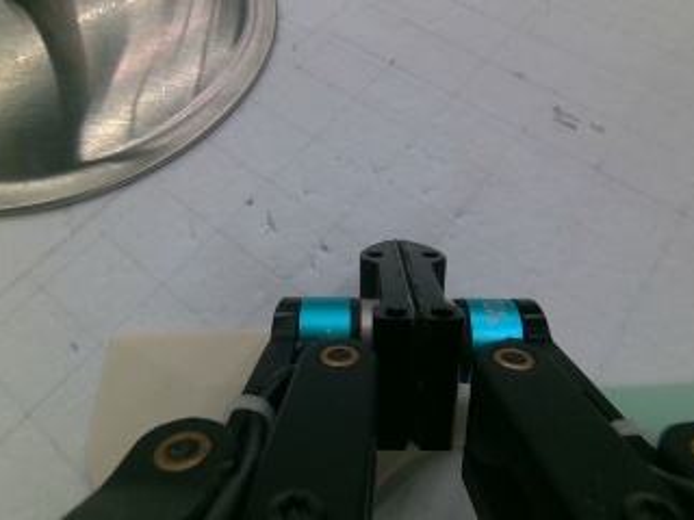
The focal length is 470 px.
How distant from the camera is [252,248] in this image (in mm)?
122

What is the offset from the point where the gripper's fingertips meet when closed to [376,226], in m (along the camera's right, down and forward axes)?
(-0.004, -0.016, 0.011)

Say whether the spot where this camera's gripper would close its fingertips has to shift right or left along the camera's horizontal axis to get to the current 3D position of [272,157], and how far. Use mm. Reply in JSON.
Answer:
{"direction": "left", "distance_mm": 33}

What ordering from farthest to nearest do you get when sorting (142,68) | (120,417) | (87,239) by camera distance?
(142,68)
(87,239)
(120,417)

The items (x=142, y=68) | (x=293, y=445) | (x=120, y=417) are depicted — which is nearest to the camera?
(x=293, y=445)

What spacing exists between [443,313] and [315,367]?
23mm

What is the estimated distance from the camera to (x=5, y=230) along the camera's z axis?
127mm

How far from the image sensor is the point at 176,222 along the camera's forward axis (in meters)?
0.127

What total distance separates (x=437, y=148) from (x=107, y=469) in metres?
0.114

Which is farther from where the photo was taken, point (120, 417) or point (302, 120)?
point (302, 120)

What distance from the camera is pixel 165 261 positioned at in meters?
0.121

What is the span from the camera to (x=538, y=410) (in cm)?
5.6

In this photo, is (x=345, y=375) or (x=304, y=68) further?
(x=304, y=68)

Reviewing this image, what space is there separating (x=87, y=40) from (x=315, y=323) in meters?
0.135

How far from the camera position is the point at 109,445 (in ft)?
0.330

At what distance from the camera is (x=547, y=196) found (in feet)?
0.415

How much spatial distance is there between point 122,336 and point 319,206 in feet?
0.192

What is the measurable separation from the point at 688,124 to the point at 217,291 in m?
0.143

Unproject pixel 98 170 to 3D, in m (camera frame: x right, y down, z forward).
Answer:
(-0.070, -0.025, 0.133)

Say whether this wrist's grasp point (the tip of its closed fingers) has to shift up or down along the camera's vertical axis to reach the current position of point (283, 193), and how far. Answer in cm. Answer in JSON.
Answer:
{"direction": "up", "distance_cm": 2.6}

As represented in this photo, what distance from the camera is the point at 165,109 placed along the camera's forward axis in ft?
0.464

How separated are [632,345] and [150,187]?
130 mm

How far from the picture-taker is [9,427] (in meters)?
0.103

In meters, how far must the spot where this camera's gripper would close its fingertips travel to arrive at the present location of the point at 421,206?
0.027

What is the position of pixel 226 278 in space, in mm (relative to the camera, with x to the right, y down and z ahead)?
(-30, 5, 118)

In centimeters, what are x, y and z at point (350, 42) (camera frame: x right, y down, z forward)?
(0.1, -7.4, 15.8)

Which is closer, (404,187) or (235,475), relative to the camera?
(235,475)
